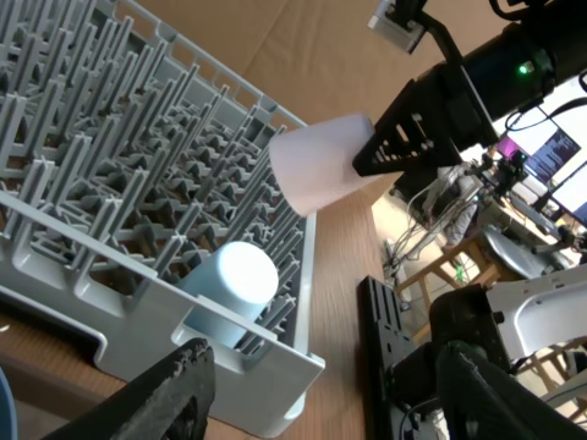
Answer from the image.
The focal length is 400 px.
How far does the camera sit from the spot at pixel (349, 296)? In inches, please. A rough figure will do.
About 23 inches.
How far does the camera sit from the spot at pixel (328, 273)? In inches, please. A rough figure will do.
About 23 inches.
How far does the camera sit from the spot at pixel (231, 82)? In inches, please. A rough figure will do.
About 27 inches.
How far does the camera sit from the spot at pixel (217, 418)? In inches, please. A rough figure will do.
About 13 inches.
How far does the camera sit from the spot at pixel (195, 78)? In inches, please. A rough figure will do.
About 26 inches.
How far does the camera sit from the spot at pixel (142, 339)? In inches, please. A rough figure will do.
About 11 inches.
